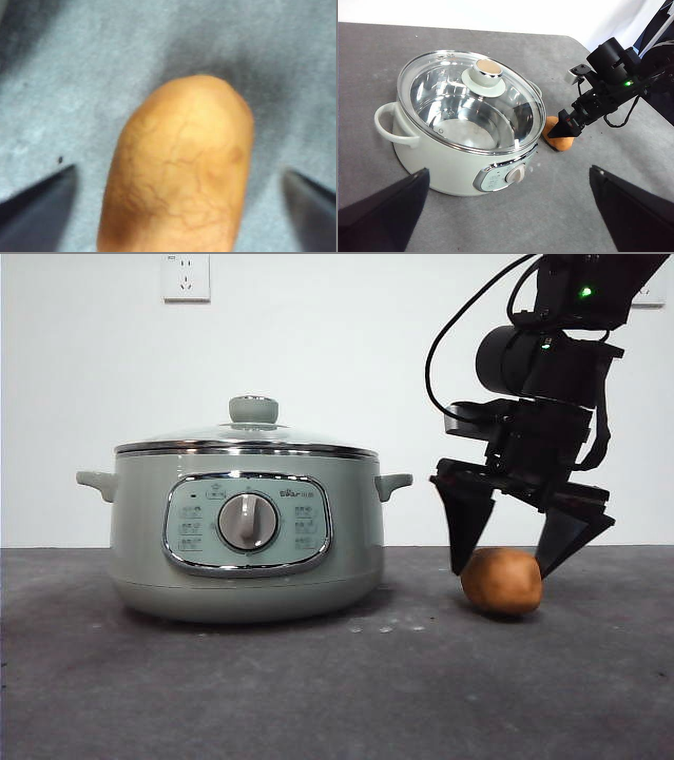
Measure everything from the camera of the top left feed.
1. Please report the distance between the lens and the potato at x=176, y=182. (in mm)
112 mm
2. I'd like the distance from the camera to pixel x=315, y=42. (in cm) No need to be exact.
15 cm
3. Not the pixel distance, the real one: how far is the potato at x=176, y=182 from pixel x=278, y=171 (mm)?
71 mm
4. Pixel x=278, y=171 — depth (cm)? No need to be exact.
16 cm
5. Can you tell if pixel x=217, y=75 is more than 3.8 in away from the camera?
Yes
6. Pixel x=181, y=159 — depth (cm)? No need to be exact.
11 cm
